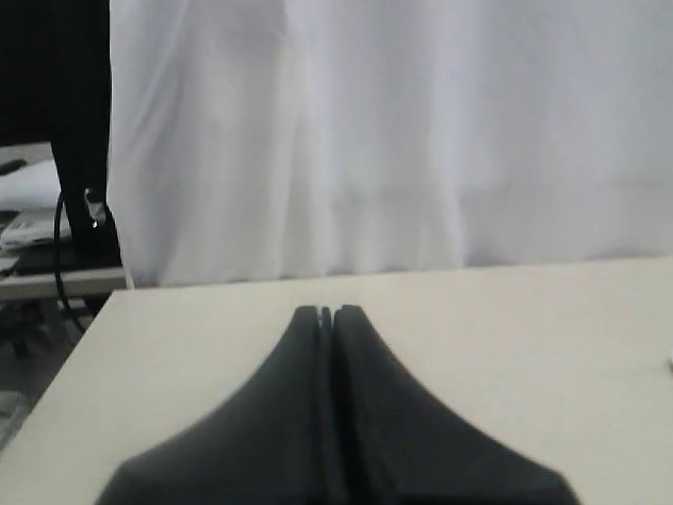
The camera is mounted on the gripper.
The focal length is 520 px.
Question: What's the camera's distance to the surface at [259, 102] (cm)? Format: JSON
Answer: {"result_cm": 62.3}

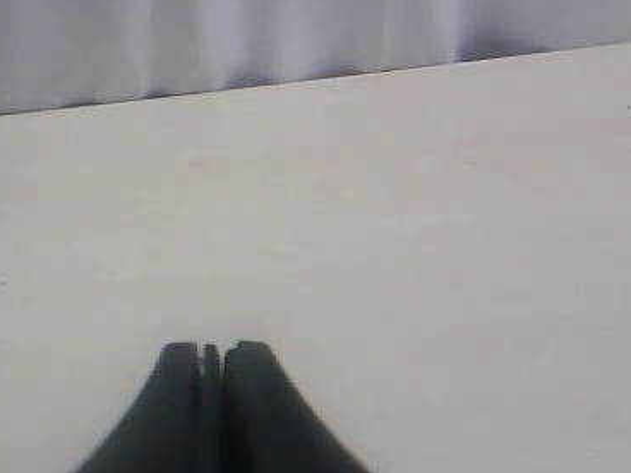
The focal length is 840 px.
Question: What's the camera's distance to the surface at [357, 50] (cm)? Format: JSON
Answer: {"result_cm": 68.7}

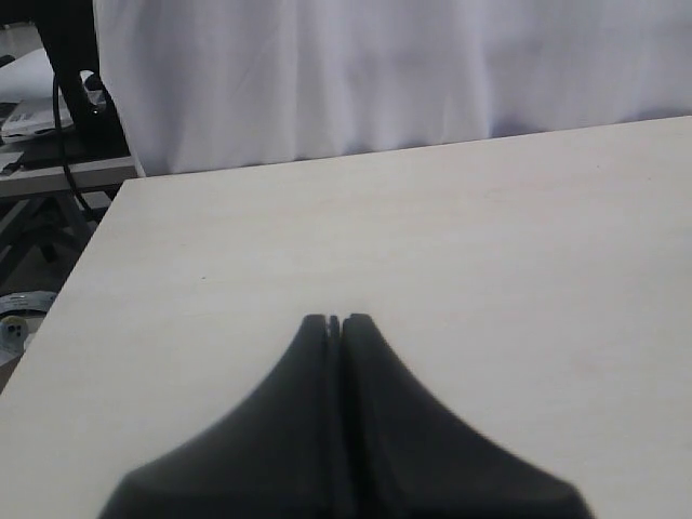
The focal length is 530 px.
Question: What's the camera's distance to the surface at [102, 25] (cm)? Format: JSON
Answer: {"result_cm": 60.7}

